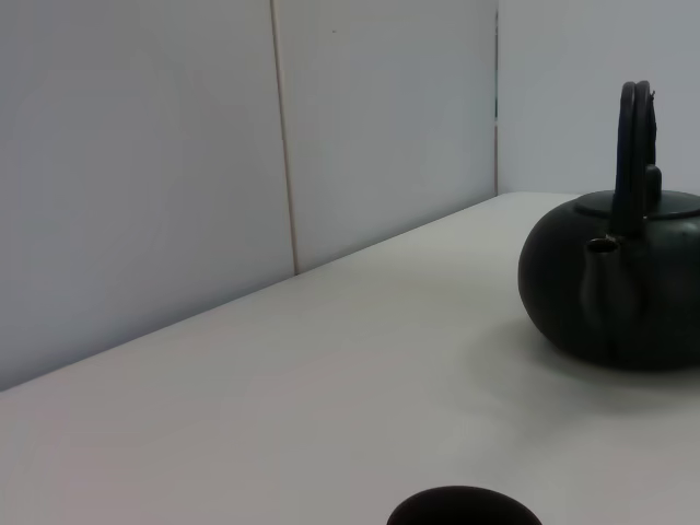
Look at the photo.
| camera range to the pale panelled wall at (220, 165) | 53.0 centimetres |
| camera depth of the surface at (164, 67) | 47.9 centimetres |
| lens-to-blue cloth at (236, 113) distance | blue cloth not visible |
